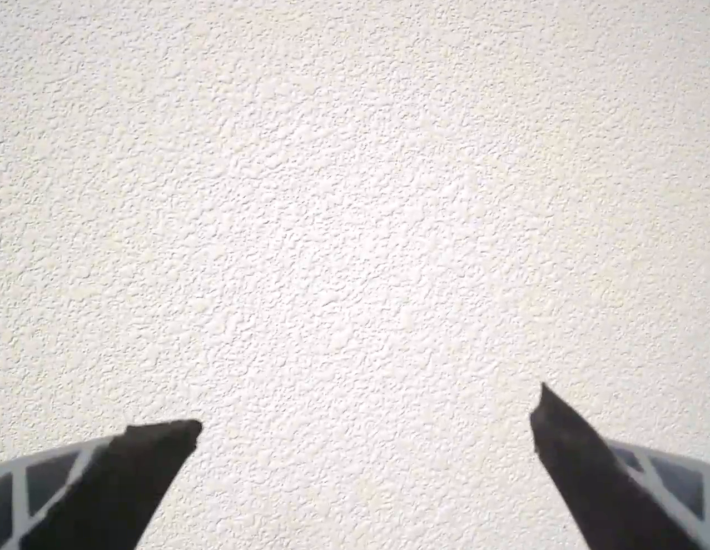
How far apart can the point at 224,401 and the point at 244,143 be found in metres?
0.136

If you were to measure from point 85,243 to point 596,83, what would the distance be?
31.2 centimetres

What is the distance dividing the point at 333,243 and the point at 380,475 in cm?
12.8

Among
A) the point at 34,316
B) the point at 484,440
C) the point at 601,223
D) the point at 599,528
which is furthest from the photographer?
the point at 601,223

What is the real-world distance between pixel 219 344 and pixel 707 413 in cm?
30.8

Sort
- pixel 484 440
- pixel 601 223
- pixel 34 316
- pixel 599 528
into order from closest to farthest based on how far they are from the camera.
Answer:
1. pixel 599 528
2. pixel 34 316
3. pixel 484 440
4. pixel 601 223

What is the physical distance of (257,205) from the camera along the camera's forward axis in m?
0.285

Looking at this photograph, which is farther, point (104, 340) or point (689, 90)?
point (689, 90)

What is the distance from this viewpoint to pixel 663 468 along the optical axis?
0.262ft

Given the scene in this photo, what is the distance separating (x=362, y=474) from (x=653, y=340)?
0.197 metres

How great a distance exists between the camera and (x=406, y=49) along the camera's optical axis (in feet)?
1.005

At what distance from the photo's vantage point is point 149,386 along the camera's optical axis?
0.268m

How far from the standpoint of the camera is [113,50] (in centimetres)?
27.6

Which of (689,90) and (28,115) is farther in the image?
(689,90)

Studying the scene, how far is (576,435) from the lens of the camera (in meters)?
0.095

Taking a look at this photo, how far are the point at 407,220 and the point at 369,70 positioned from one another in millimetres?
87

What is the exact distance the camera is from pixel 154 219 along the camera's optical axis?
0.900 feet

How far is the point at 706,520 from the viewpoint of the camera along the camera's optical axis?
6.8 cm

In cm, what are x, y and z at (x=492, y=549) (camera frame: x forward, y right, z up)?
(29.4, 7.9, -15.6)

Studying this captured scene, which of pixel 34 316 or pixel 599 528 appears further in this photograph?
pixel 34 316

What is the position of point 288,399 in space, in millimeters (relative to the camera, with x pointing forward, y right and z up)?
(280, -35, -65)

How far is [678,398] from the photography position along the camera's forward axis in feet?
1.061

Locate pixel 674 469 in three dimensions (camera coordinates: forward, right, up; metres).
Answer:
(0.079, 0.050, -0.031)
